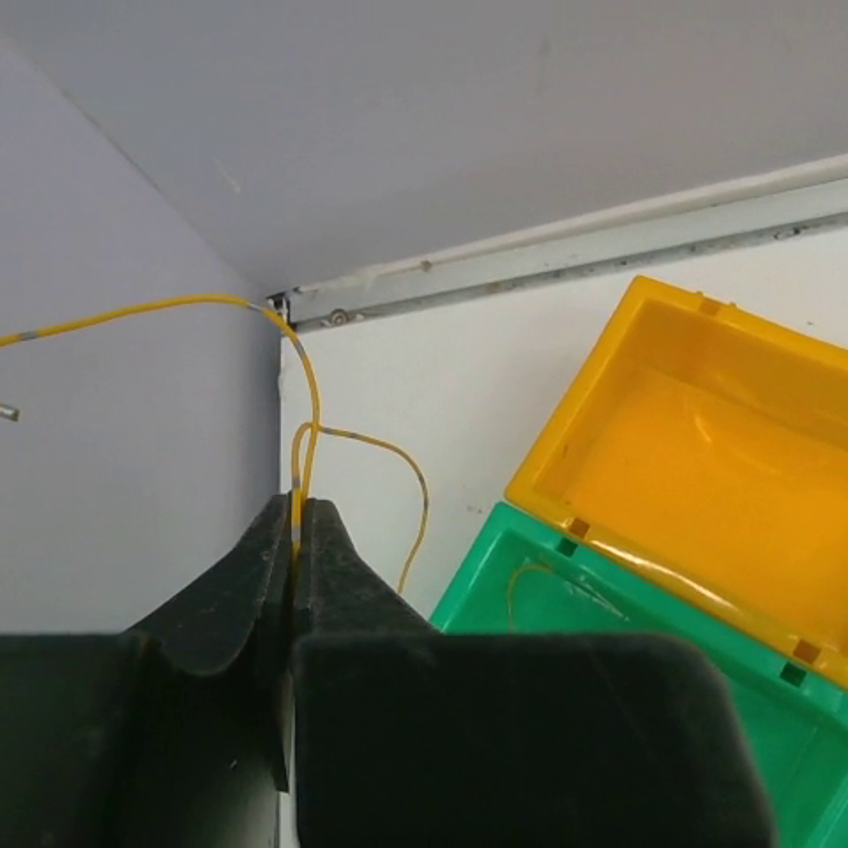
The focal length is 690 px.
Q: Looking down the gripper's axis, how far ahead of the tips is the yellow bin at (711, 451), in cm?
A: About 13.0 centimetres.
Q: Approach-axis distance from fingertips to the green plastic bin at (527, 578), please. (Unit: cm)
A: About 8.5 centimetres.
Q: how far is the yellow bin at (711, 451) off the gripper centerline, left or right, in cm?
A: 20.0 centimetres to the right.
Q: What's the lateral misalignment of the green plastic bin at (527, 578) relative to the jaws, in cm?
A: 10.8 centimetres to the right.
